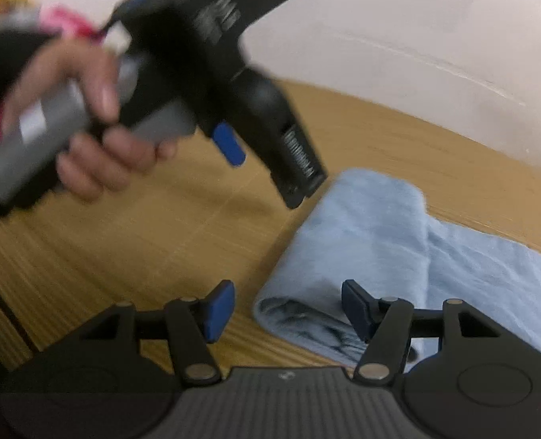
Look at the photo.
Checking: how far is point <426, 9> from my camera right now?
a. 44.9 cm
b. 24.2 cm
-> a
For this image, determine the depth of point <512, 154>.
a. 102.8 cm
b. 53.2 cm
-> b
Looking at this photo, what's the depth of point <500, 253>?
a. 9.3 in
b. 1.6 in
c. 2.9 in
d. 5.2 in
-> a
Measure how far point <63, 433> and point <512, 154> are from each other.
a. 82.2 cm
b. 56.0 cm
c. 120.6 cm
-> a
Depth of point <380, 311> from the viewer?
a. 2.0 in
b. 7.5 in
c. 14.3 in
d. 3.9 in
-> d
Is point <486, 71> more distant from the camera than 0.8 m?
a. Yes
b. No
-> b
